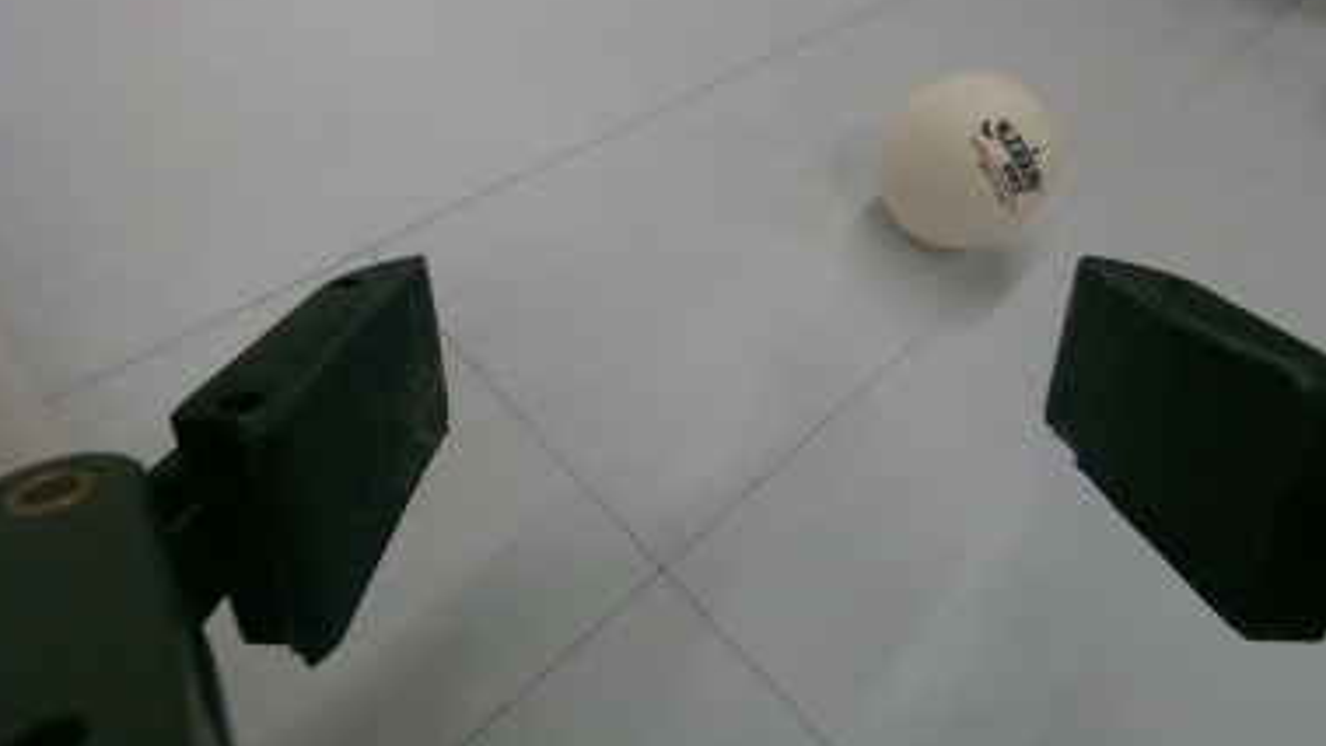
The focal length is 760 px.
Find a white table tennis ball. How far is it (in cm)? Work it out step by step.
Position in the image: (970, 159)
Endpoints: (883, 159), (1058, 159)
Size in pixels = 1058 - 883 = 175 px
Physical size: about 3.7 cm
Distance from the camera = focal length * physical size / size in pixels = 760 * 3.7 / 175 = 16.1 cm
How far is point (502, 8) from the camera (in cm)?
21.9
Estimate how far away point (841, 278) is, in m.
0.176
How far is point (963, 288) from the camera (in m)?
0.180
